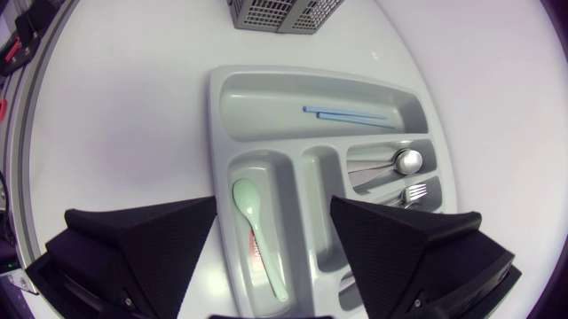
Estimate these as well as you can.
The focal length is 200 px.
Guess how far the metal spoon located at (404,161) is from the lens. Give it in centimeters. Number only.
28.3
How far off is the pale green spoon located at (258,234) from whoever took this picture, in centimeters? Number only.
18.1
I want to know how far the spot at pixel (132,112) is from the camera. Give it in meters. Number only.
0.168
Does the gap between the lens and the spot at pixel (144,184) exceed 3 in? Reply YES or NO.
YES
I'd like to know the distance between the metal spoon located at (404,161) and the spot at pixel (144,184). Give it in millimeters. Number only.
356
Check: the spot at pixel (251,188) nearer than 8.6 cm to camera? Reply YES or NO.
NO
